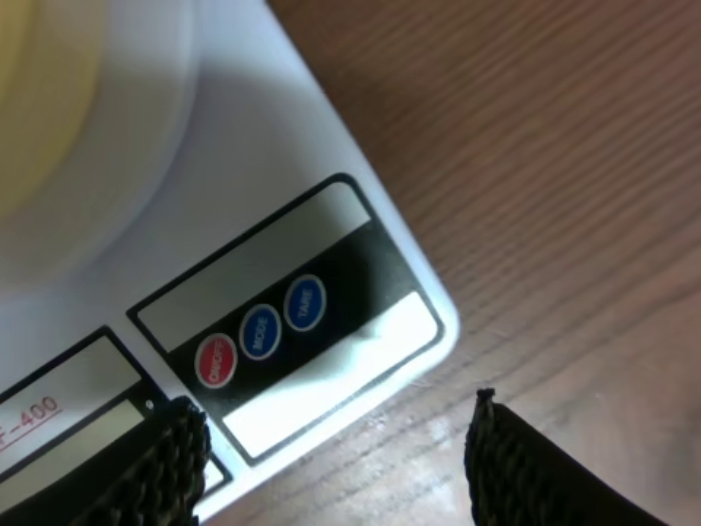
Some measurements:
Prompt: Compute the displacement from the fingertips to the white scale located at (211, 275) in the end-effector frame. Answer in mm. No need to be exact.
Response: left 33 mm; up 16 mm; forward 38 mm

